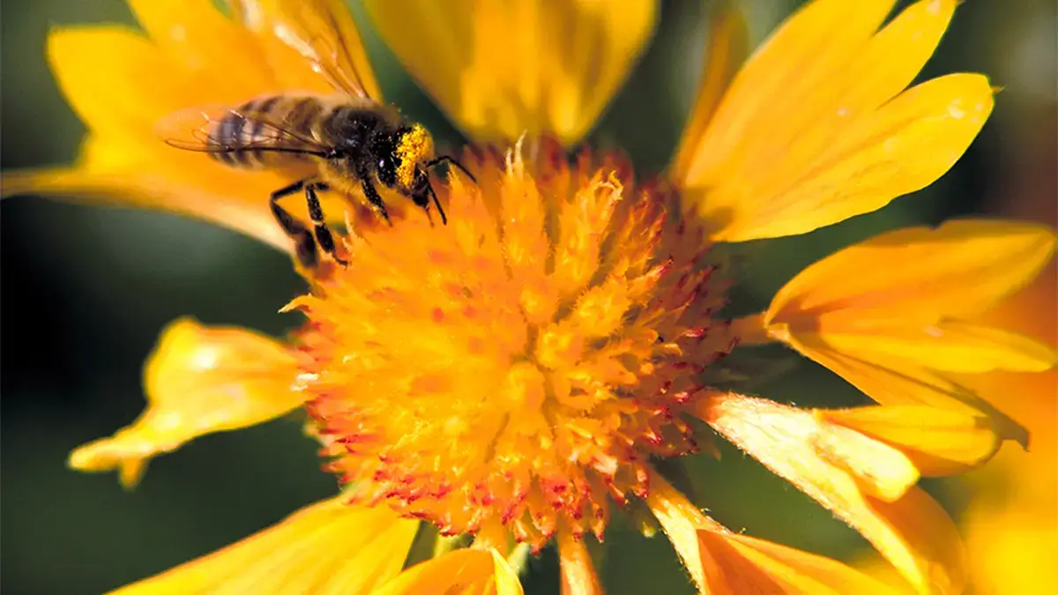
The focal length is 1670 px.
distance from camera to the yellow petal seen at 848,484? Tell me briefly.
Depth: 9cm.
